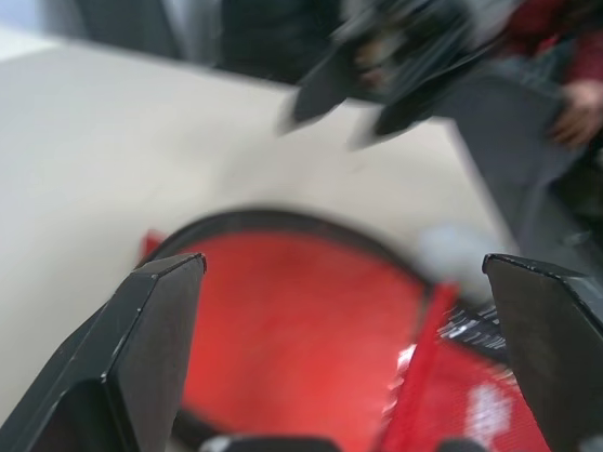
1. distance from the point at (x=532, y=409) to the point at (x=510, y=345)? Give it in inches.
0.5
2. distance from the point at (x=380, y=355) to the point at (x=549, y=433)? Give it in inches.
6.7
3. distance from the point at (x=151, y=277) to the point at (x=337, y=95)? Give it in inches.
8.3
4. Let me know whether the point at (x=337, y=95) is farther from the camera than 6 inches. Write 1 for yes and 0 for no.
1
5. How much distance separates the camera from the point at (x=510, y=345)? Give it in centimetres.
9.1
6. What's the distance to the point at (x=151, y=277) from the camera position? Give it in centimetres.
7.6
